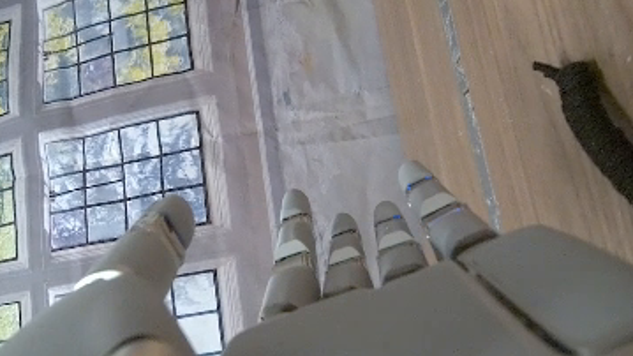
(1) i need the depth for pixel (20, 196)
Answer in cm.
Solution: 61.2 cm
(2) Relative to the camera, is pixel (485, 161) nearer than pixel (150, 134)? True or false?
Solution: True
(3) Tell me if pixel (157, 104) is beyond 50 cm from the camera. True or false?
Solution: True
